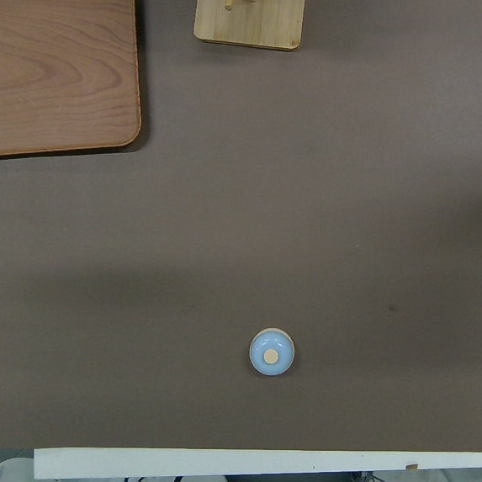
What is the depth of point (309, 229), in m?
0.84
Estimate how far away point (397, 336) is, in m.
0.84
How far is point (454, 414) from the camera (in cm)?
82.0
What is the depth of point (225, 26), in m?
0.86
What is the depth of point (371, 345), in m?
0.84
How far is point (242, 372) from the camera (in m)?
0.83
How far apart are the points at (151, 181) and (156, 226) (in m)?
0.07
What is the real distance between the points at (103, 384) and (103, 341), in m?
0.06
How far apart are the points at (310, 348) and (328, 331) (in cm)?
3.6
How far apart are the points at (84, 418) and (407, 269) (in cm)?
50.8
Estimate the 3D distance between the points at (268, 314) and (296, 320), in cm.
4.1
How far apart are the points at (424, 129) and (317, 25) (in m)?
0.23
